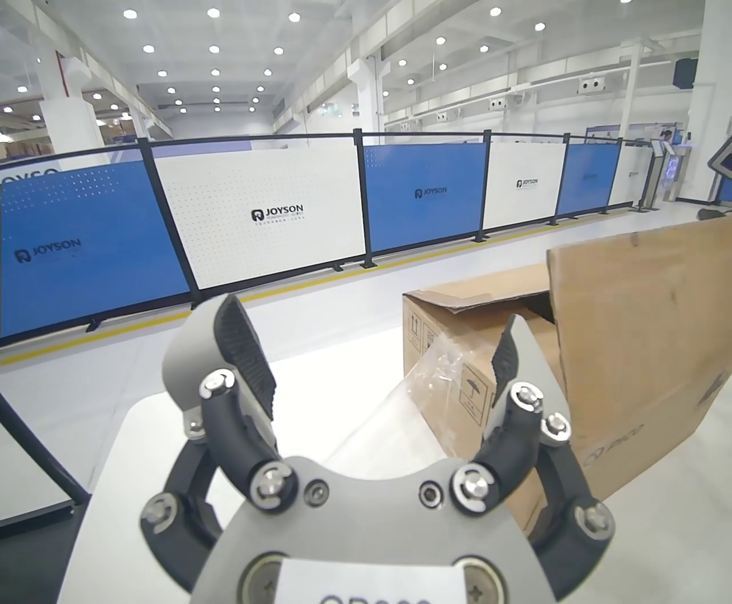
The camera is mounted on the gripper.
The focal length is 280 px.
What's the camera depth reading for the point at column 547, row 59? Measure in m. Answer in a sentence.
Looking through the camera, the point at column 547, row 59 is about 6.57 m away.
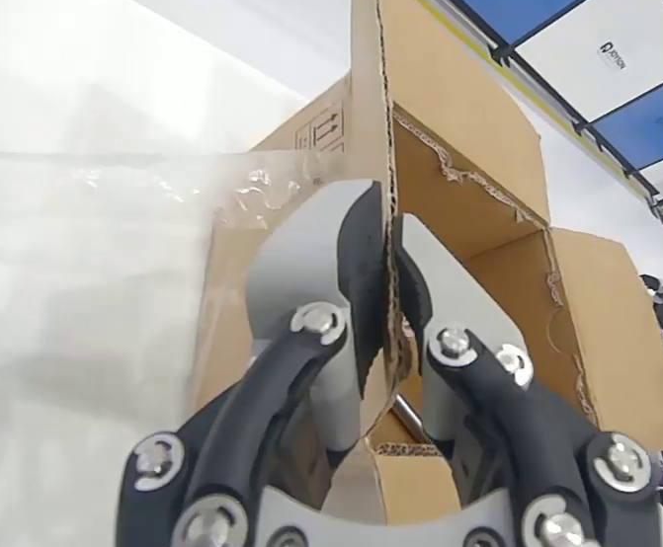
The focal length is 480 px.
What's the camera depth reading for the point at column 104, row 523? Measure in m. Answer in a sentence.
Looking through the camera, the point at column 104, row 523 is about 0.29 m away.
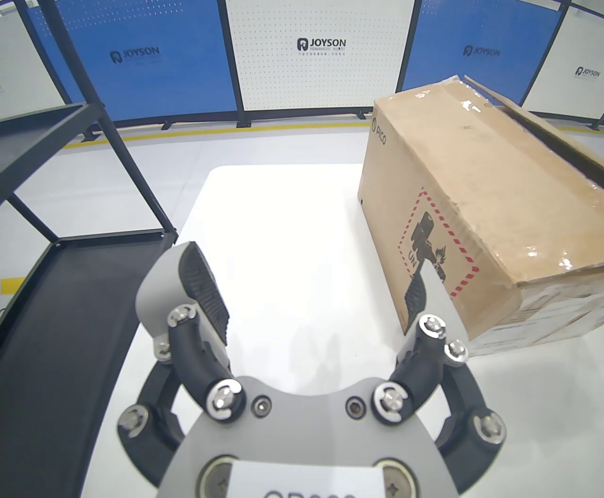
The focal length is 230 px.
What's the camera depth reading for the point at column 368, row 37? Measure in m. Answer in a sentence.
Looking through the camera, the point at column 368, row 37 is about 1.67 m away.
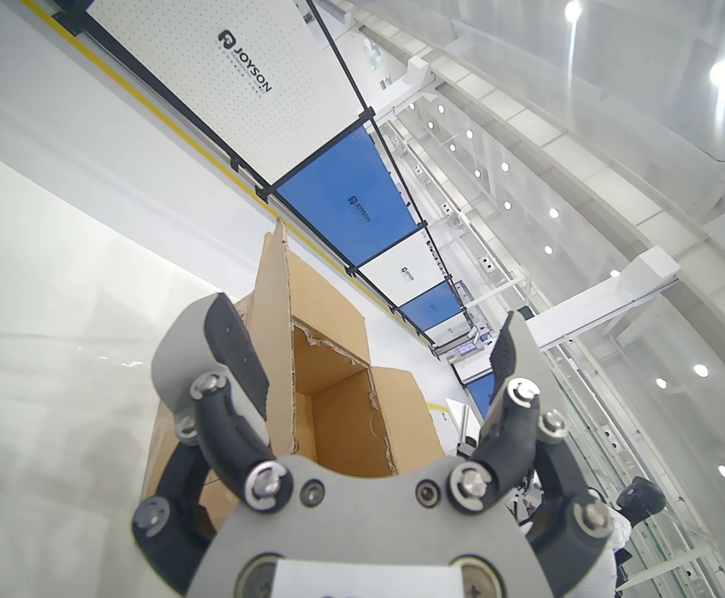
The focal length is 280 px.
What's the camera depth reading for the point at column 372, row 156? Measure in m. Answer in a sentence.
Looking through the camera, the point at column 372, row 156 is about 2.34 m away.
